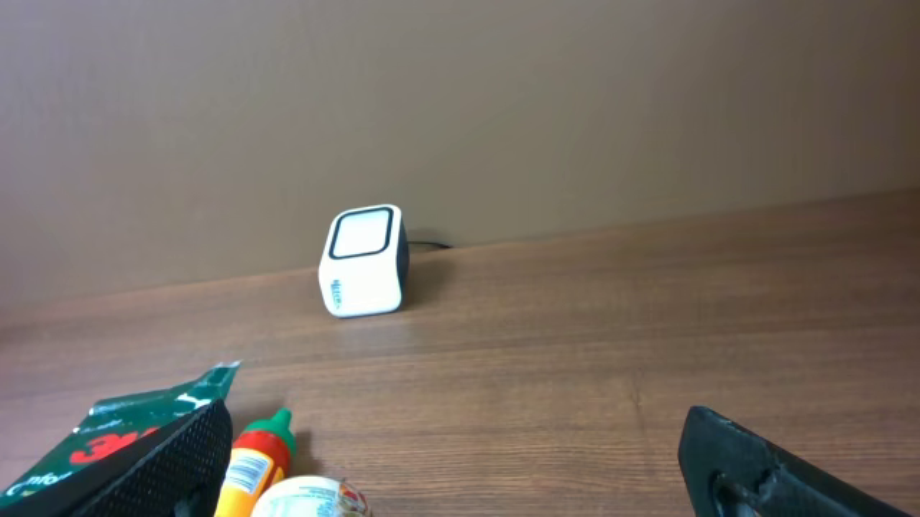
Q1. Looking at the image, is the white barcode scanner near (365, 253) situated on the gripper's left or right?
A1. Left.

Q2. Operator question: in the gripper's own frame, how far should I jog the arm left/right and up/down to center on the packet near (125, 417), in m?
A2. Left: 0.265 m and down: 0.199 m.

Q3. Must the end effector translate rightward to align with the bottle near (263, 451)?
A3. No.

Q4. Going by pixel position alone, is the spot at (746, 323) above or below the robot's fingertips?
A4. Above.

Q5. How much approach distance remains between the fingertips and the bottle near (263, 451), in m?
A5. 0.151 m.

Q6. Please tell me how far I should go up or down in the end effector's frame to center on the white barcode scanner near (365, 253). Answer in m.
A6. Down: 0.139 m.

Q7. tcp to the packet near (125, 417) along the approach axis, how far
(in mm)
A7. 209 mm.

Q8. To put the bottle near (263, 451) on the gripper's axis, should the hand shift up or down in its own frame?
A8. Down.

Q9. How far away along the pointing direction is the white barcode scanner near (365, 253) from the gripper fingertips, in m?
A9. 0.398 m.

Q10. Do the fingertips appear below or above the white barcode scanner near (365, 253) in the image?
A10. Below.

